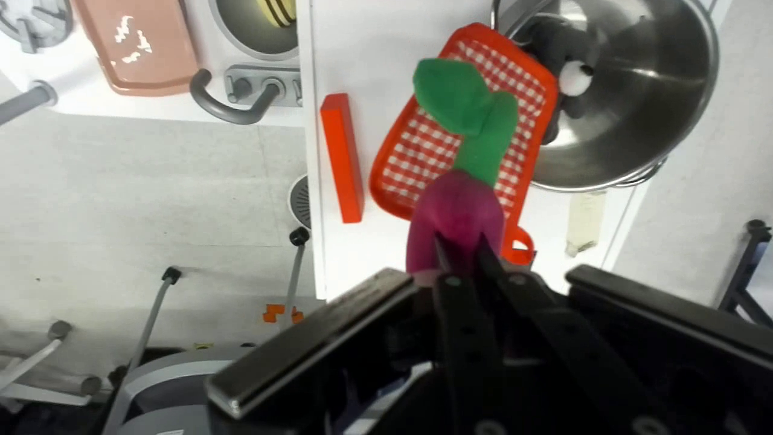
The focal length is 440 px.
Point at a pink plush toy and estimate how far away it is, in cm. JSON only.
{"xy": [456, 206], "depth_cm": 16.5}
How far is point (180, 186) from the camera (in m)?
1.397
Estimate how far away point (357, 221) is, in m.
0.330
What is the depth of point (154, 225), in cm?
149.7
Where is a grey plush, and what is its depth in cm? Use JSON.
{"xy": [559, 49], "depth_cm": 25.4}
